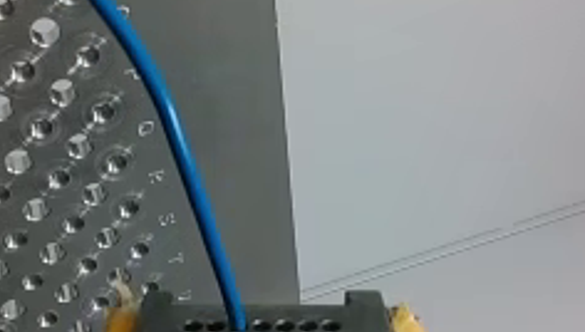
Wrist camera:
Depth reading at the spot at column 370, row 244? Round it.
130 centimetres.
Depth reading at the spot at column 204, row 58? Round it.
25 centimetres.
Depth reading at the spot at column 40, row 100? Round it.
23 centimetres.
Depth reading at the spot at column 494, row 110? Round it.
124 centimetres.
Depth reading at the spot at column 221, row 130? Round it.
26 centimetres.
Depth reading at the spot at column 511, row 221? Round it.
139 centimetres.
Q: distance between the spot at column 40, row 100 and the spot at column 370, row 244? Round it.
110 centimetres.
